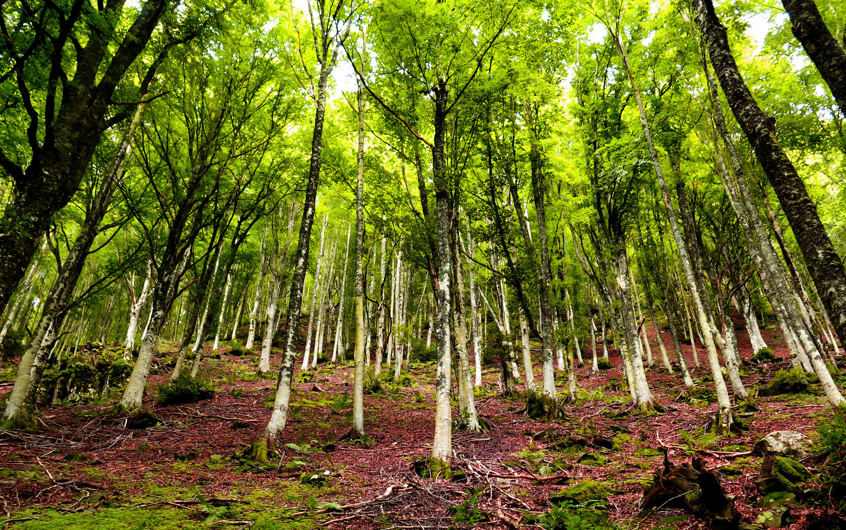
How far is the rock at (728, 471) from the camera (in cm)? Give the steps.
Edge pixels: (717, 470), (742, 471)
Real size ≈ 33.2 cm
Size in pixels = √((742 − 717)² + (471 − 470)²) = 25 px
Focal length ≈ 340 px
Depth = focal length × real size / size in pixels = 340 × 33.2 / 25 = 451.5 cm
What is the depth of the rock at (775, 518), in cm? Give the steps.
Edge pixels: (756, 521), (789, 510)
Real size ≈ 32.0 cm
Size in pixels = √((789 − 756)² + (521 − 510)²) = 35 px
Depth = focal length × real size / size in pixels = 340 × 32.0 / 35 = 310.9 cm
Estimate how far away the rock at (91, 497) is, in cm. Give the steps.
Edge pixels: (81, 502), (105, 494)
Real size ≈ 31.9 cm
Size in pixels = √((105 − 81)² + (502 − 494)²) = 25 px
Depth = focal length × real size / size in pixels = 340 × 31.9 / 25 = 433.8 cm
